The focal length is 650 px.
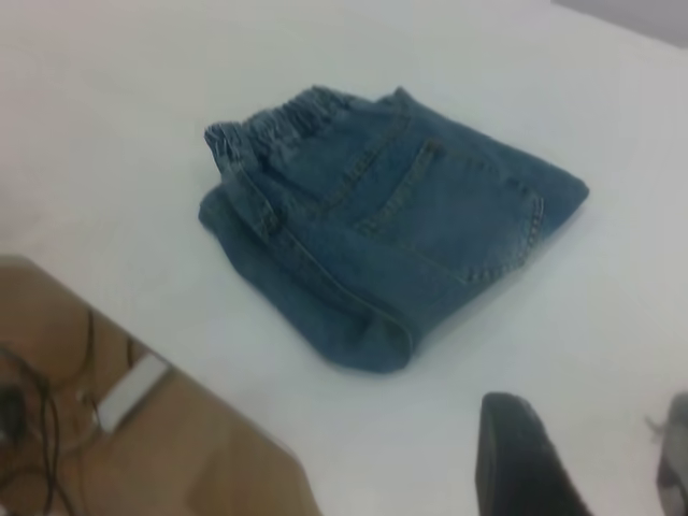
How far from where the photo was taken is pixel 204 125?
65.2 cm

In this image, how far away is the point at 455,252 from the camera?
0.503 m

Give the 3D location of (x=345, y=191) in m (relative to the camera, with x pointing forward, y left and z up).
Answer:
(0.528, -0.005, 0.059)

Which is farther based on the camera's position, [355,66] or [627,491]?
[355,66]

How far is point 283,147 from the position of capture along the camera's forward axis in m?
0.546

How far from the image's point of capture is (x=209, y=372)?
507mm

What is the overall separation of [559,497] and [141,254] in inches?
20.79

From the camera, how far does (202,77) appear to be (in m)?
0.689

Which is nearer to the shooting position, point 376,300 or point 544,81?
point 376,300

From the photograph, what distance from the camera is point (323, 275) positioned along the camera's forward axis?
19.15 inches

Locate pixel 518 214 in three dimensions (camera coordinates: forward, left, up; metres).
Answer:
(0.538, -0.147, 0.041)

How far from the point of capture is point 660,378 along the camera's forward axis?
476 mm

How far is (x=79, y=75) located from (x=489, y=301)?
0.496 metres

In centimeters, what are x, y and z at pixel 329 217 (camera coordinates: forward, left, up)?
(50.9, 0.8, 3.7)

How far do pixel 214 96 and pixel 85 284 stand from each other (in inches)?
9.32

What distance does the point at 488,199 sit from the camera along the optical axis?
0.541 meters

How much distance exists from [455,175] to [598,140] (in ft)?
0.493

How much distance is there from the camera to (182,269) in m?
0.564

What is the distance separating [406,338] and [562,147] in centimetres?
26.2

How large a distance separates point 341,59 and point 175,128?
0.185 meters

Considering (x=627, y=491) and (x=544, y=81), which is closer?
(x=627, y=491)
